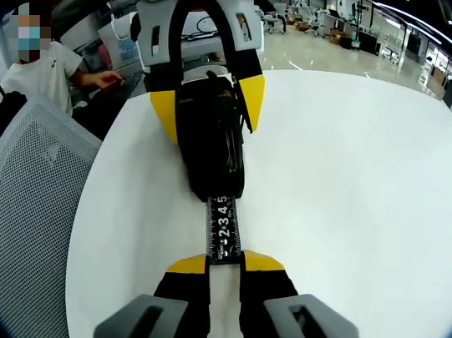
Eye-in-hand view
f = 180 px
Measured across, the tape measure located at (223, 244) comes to two centimetres.
